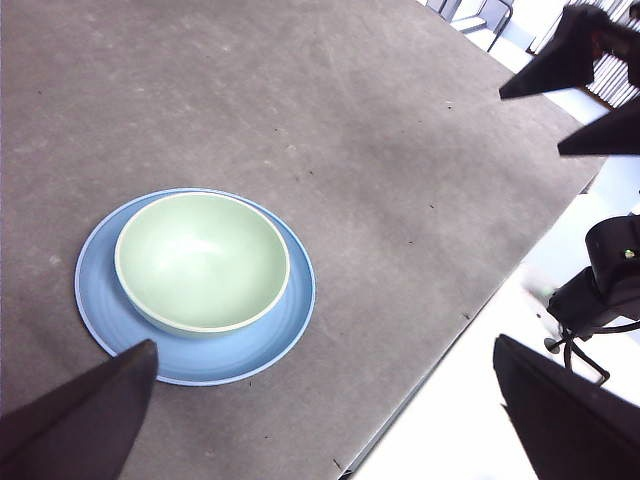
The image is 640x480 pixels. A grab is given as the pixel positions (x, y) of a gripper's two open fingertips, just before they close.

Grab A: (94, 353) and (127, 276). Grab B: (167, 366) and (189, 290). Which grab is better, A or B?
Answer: B

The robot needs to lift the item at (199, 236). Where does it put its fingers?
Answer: [[108, 253], [172, 263]]

